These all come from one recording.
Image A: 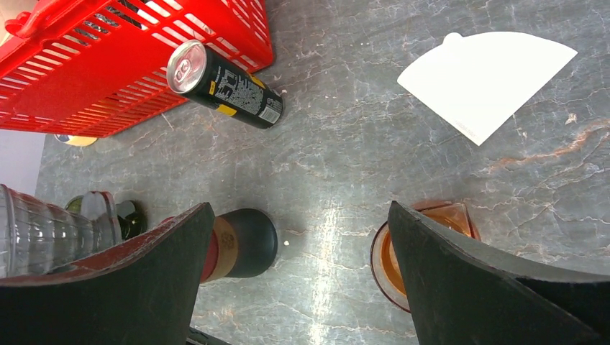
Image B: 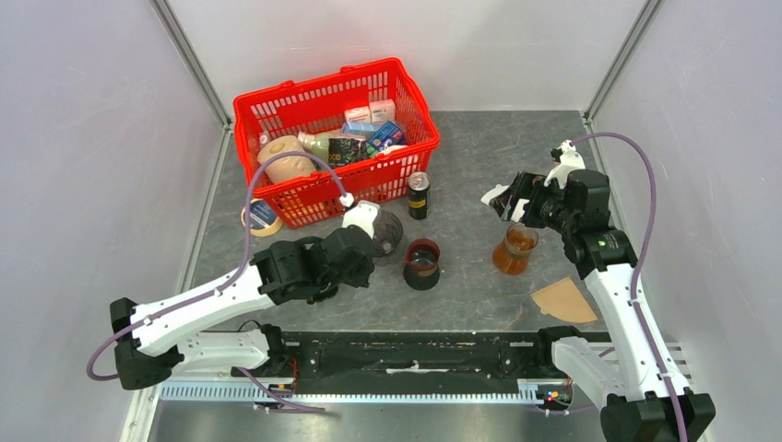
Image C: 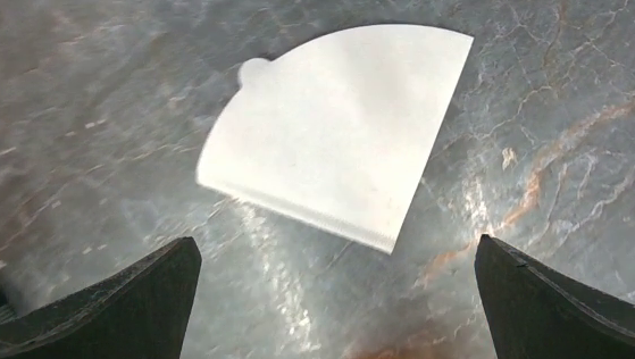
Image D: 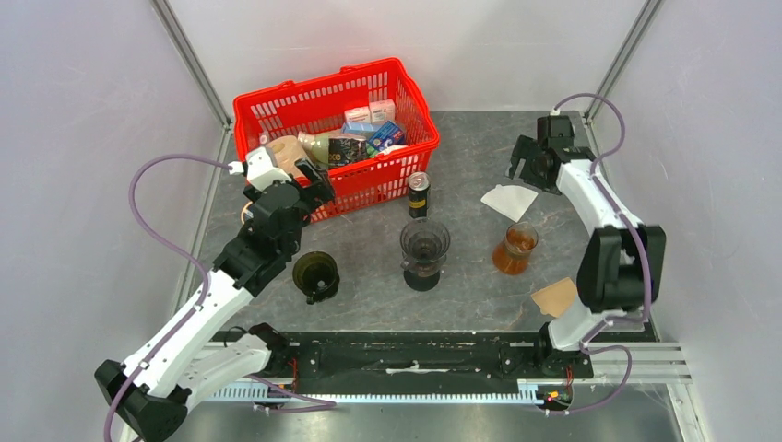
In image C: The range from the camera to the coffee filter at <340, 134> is 0.260 metres.
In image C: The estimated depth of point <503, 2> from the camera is 0.232 metres.
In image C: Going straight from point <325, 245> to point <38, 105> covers 0.182 metres.
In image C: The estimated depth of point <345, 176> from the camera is 0.265 metres.
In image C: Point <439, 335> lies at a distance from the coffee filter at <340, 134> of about 0.129 metres.
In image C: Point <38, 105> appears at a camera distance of 0.286 metres.
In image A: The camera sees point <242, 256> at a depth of 0.346 metres.
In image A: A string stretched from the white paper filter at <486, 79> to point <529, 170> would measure 0.101 metres.
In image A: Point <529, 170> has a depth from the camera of 0.295 metres.
